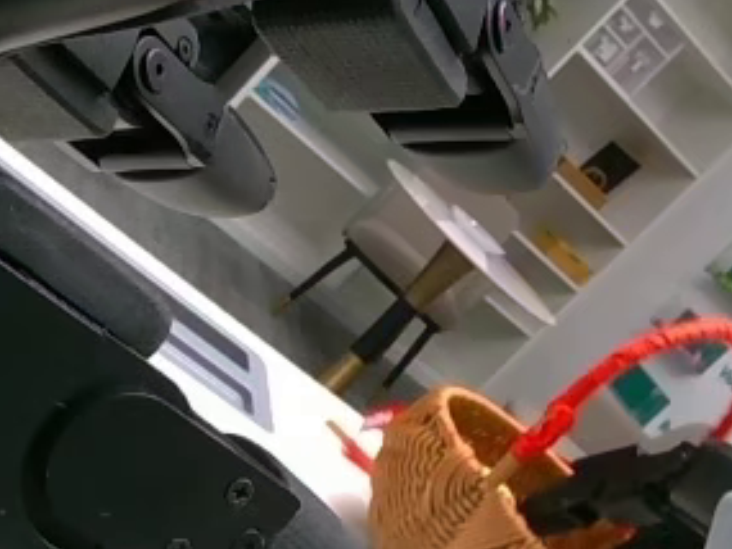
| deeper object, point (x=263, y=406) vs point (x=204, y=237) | point (x=204, y=237) |
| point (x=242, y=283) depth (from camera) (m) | 3.5 |
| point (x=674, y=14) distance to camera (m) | 3.8 |
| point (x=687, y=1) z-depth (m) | 3.9 |
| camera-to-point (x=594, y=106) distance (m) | 4.1 |
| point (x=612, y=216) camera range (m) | 4.2 |
